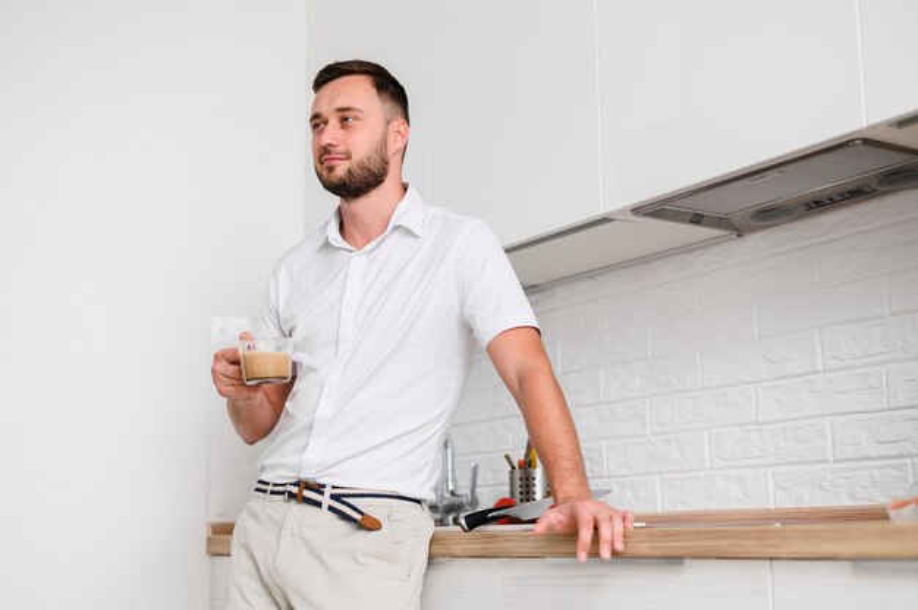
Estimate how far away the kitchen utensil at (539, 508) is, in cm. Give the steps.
Edges: (457, 523), (605, 497)
Real size ~ 26.4 cm
Size in pixels = sqrt((605 - 457)**2 + (523 - 497)**2) = 150 px
Focal length ~ 1150 px
Depth = focal length * real size / size in pixels = 1150 * 26.4 / 150 = 202.4 cm
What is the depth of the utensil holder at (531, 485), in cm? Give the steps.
Edges: (509, 487), (548, 487)
Real size ~ 9.4 cm
Size in pixels = 548 - 509 = 39 px
Depth = focal length * real size / size in pixels = 1150 * 9.4 / 39 = 277.2 cm
